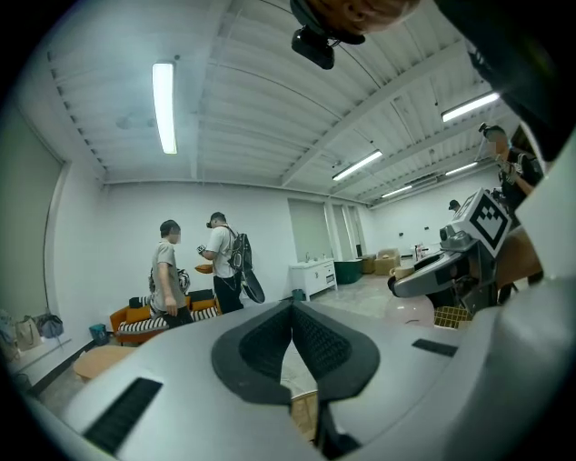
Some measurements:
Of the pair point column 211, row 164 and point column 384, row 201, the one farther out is point column 384, row 201.
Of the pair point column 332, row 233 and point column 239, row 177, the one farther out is point column 332, row 233.
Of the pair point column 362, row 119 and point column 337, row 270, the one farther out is point column 337, row 270.
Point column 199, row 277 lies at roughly 7.1 feet from the camera.
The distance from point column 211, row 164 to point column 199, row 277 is 7.0 feet.
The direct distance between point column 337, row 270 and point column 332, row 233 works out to 3.9 feet.
